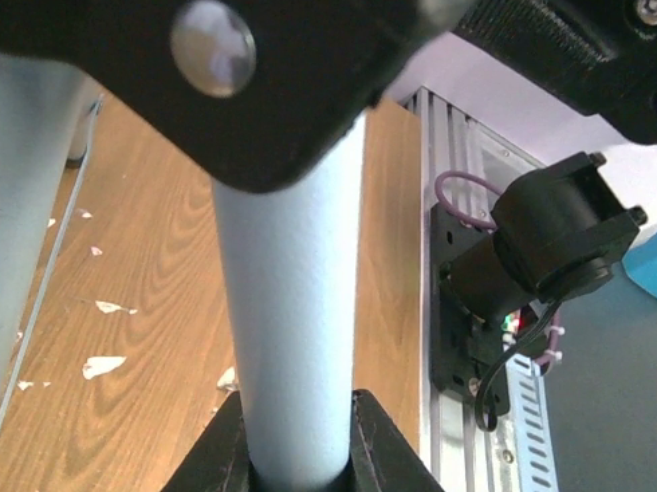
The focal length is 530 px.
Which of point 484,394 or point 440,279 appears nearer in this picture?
point 484,394

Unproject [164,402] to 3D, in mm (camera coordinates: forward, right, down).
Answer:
(276, -87, 83)

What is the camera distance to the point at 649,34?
0.10m

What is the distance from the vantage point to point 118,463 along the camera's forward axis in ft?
0.82

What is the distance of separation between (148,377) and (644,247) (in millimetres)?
627

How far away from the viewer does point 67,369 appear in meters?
0.26

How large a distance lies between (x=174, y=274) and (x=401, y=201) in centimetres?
25.2

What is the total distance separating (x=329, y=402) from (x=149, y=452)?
0.761 ft

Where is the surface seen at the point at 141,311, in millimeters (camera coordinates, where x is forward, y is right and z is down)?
(297, -108, 38)

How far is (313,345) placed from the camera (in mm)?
56

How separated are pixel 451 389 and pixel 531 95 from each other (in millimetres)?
430

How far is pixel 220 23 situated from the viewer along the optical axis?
3.7 cm

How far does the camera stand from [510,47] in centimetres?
8.7

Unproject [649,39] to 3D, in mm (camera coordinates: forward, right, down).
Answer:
(95, 57, -37)

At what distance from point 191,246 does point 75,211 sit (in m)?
0.07

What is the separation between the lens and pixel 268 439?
71mm

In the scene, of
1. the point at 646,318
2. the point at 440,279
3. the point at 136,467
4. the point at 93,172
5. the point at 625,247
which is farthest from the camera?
the point at 646,318

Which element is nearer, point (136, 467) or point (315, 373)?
point (315, 373)

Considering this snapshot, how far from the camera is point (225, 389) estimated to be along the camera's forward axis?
0.30 metres

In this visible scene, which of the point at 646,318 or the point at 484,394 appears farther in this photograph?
the point at 646,318

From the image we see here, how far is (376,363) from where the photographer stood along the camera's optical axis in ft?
1.23

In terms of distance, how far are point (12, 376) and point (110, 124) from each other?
189mm

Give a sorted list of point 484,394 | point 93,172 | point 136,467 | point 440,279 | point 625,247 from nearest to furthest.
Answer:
point 136,467, point 93,172, point 625,247, point 484,394, point 440,279
